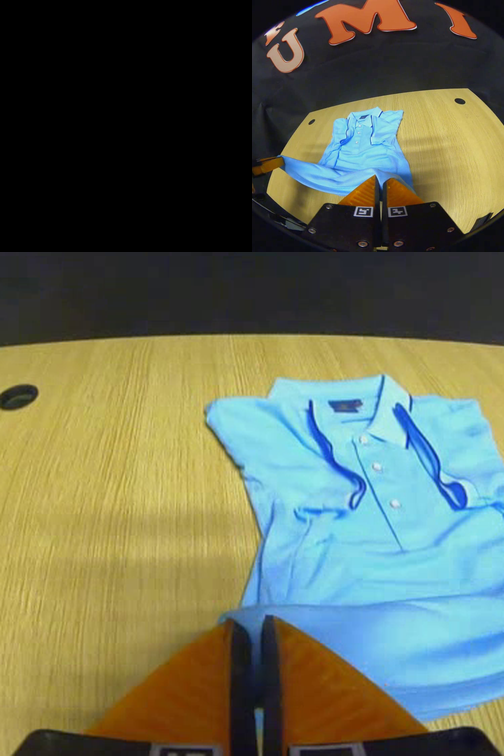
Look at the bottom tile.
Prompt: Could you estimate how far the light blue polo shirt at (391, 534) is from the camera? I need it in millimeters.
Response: 341

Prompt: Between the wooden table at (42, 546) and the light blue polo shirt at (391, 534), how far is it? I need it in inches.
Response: 11.1

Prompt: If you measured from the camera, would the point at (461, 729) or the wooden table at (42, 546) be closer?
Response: point at (461, 729)

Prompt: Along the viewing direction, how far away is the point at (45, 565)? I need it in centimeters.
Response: 30.3

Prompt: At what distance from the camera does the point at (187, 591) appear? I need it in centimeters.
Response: 30.2

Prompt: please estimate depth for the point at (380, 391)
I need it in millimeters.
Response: 486

